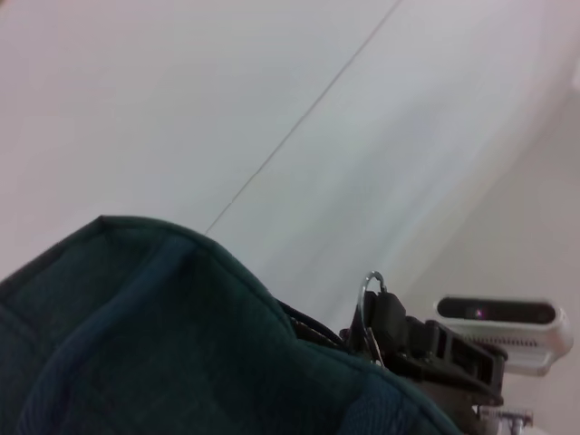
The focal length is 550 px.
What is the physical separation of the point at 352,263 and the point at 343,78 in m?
0.506

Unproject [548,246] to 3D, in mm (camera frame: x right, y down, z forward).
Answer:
(728, 74, 1535)

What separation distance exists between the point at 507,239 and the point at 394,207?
63.9 centimetres

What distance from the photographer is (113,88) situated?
1.507 feet

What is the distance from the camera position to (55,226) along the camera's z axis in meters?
0.507

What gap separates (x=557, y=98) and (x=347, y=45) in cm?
102.1

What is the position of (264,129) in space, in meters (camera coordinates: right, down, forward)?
(-0.023, -0.105, 0.634)

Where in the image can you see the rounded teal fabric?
(163, 343)

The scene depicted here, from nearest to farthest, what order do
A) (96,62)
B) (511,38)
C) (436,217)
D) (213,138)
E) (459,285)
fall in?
(96,62) < (213,138) < (511,38) < (436,217) < (459,285)

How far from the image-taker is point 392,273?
135.7 centimetres

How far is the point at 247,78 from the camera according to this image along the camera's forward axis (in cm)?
56.5

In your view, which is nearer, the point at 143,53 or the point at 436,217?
the point at 143,53

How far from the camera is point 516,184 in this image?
1.596 meters

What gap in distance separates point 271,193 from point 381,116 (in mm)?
218

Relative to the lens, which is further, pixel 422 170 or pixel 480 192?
pixel 480 192

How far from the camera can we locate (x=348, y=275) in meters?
1.139

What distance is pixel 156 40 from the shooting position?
46.0 cm

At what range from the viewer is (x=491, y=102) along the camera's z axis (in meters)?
1.115
